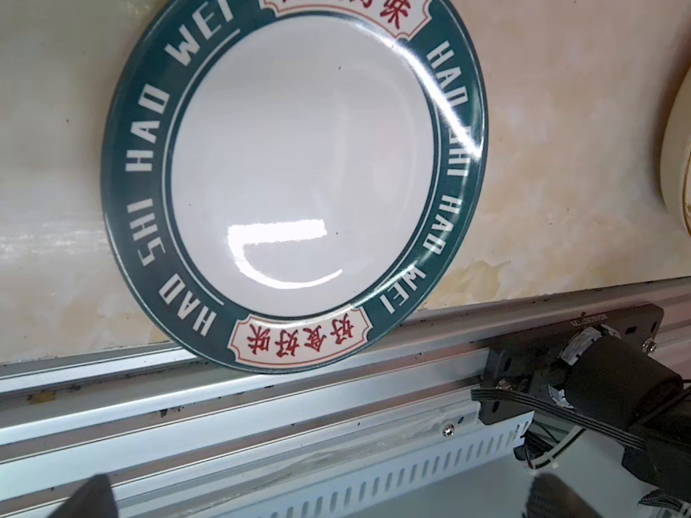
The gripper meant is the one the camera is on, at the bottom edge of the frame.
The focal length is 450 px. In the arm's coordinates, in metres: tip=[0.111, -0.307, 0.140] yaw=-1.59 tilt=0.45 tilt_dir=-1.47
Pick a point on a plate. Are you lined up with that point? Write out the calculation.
Plate: at (298, 124)
Spot straight below the gripper: (194, 253)
Error right in the picture ≈ 0.051 m
Error up in the picture ≈ 0.047 m
Picture right, in the arm's axes = (cos(yaw), sin(yaw)) = (cos(-1.59), sin(-1.59)) = (-0.019, -1.000)
Picture up, in the arm's axes = (-sin(yaw), cos(yaw)) = (1.000, -0.019)
Move = error right × picture right + error up × picture up = 0.051 × (-0.019, -1.000) + 0.047 × (1.000, -0.019) = (0.046, -0.052) m
New position = tip + move = (0.111, -0.307) + (0.046, -0.052) = (0.157, -0.359) m
Distance to move = √(0.046² + (-0.052)²) = 0.069 m
Lined up (within 0.02 m)? 0.069 ≥ 0.02, so no
